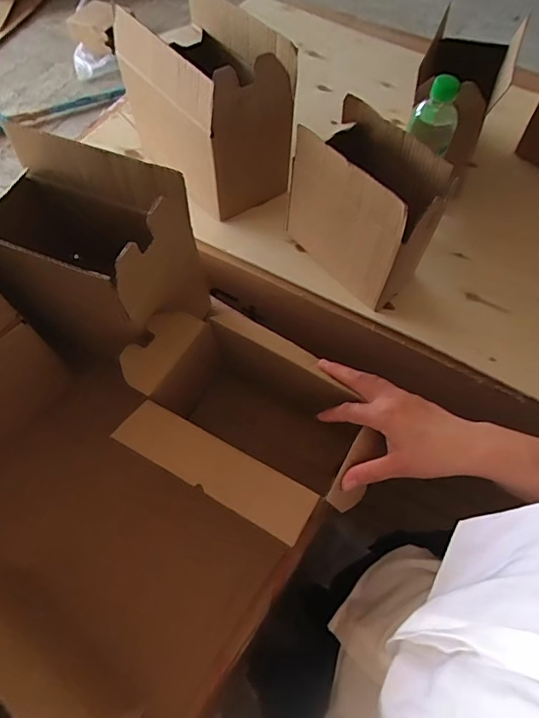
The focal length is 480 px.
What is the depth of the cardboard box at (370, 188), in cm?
63.1
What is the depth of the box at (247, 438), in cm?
49.7
